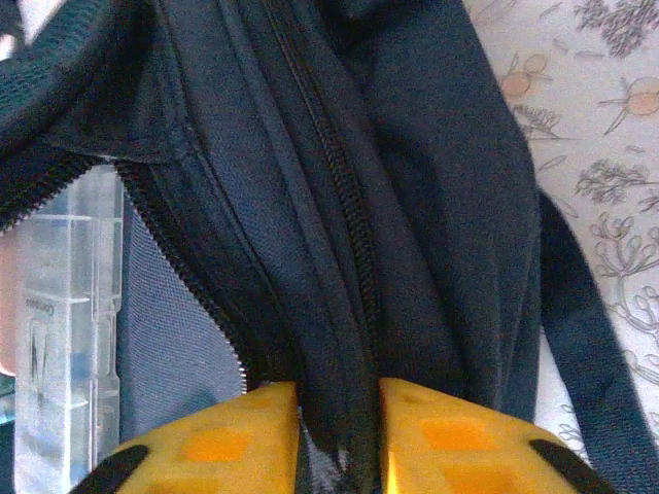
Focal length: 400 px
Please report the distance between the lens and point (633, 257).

15 centimetres

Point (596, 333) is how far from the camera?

15 centimetres

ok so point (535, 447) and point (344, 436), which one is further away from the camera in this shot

point (344, 436)

